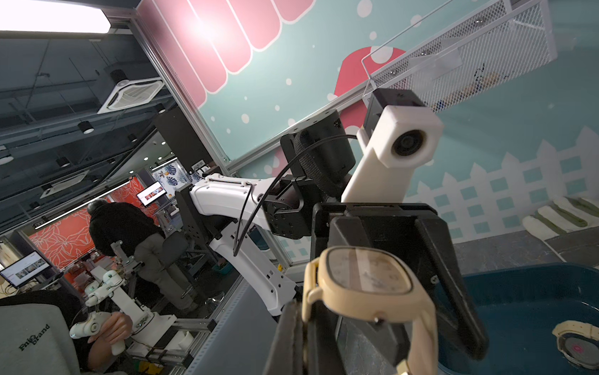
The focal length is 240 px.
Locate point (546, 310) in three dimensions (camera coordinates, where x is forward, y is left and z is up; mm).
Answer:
(378, -394, -182)

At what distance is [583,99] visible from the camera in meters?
0.433

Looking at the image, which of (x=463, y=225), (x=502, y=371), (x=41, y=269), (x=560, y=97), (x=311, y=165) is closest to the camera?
(x=311, y=165)

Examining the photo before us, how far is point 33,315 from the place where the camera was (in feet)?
2.460

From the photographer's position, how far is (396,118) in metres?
0.143

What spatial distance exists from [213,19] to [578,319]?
919mm

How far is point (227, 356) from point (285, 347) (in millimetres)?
775

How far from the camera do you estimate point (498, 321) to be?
402 millimetres

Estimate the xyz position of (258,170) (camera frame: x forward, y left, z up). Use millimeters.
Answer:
(794, 135, 55)

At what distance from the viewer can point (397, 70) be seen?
0.488 metres

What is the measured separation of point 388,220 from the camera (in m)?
0.174

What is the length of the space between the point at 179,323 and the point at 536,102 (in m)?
1.261

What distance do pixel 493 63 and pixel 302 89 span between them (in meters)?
0.401

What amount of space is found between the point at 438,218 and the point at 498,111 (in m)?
0.464

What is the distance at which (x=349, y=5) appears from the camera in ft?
1.658

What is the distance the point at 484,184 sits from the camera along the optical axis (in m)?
0.555

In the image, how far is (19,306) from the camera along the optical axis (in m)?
0.741

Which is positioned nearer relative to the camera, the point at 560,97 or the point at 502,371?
the point at 502,371

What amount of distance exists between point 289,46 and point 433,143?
54.2cm

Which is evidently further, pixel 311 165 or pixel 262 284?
pixel 262 284

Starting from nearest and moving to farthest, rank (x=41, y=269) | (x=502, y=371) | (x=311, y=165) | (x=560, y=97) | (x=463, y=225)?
(x=311, y=165), (x=502, y=371), (x=560, y=97), (x=463, y=225), (x=41, y=269)

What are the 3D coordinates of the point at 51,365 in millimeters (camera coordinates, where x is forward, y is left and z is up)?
(726, 733, -490)

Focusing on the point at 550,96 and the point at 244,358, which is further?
the point at 244,358
